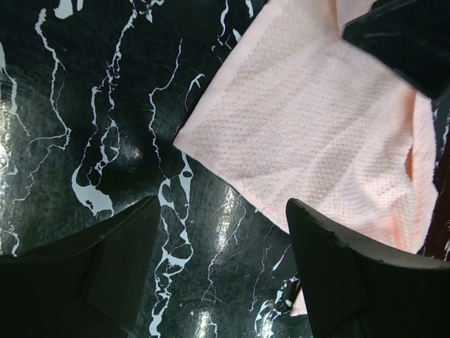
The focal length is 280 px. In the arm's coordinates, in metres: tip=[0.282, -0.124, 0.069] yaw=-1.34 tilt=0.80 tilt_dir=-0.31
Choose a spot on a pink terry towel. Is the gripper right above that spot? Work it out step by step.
Pink terry towel: at (302, 117)
Going straight down, the gripper lands at: (184, 183)
Offset right in the image ~ 0.109 m
Offset up in the image ~ 0.047 m
Image right, in the arm's axes = (cos(yaw), sin(yaw)) = (cos(-1.34), sin(-1.34)) = (0.229, -0.973)
Image up, in the arm's axes = (-sin(yaw), cos(yaw)) = (0.973, 0.229)
Move = offset right * image right + offset up * image up = 0.109 * (0.229, -0.973) + 0.047 * (0.973, 0.229) = (0.071, -0.095) m
New position = tip + move = (0.282, -0.124) + (0.071, -0.095) = (0.353, -0.219) m
Distance to move = sqrt(0.071**2 + (-0.095)**2) = 0.119 m
Lined up (within 0.02 m)? 0.119 >= 0.02, so no
